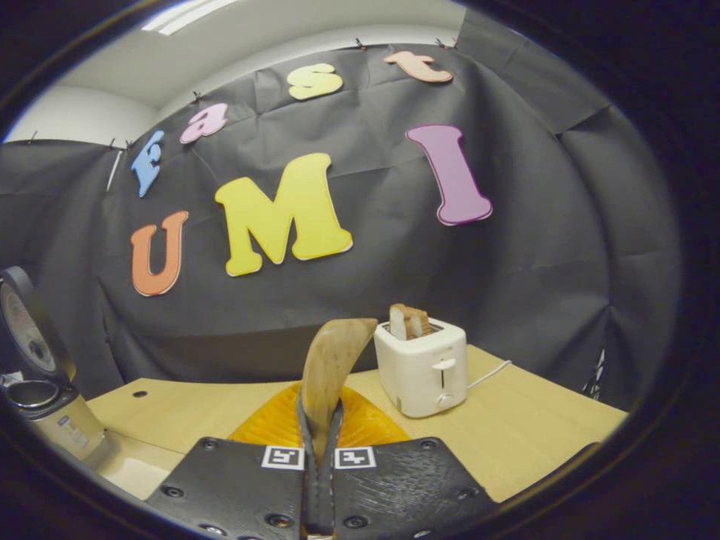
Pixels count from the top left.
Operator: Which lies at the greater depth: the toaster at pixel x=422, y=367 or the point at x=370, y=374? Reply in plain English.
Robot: From the camera's viewpoint, the farther of the toaster at pixel x=422, y=367 and the point at x=370, y=374 is the point at x=370, y=374.
